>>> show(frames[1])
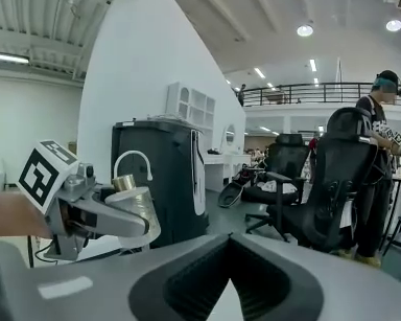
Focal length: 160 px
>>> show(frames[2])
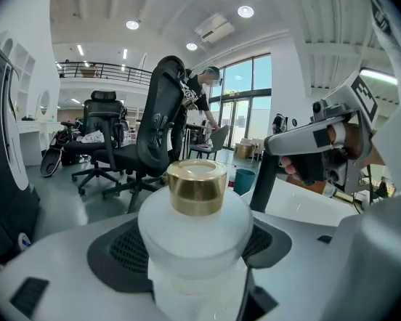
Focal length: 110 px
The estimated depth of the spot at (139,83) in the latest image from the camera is three hundred seventy-nine centimetres.
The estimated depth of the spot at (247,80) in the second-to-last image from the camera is five hundred ninety-eight centimetres.
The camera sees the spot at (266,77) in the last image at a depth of three hundred fourteen centimetres.
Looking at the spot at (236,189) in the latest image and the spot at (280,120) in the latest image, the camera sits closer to the spot at (236,189) in the latest image.
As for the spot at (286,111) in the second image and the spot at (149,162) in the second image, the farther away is the spot at (286,111) in the second image.
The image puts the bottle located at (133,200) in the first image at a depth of twenty centimetres.
